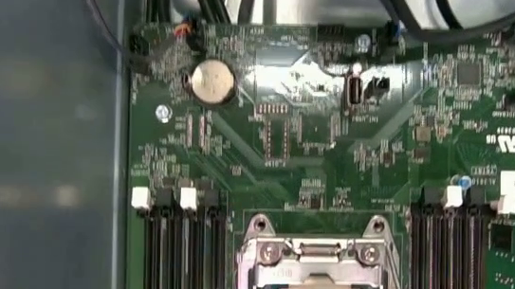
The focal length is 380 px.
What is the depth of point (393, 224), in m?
0.178
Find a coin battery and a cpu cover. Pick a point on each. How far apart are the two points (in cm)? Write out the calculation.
Coin battery: at (212, 81), depth ≈ 17.2 cm
Cpu cover: at (317, 256), depth ≈ 17.1 cm
Gap across the image ≈ 9.3 cm
Depth gap = 17.2 - 17.1 = 0.1 cm
Distance = √(gap across the image² + depth gap²) = √(9.3² + 0.1²) = 9.3 cm
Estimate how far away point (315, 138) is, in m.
0.178
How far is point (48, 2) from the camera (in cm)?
12.0
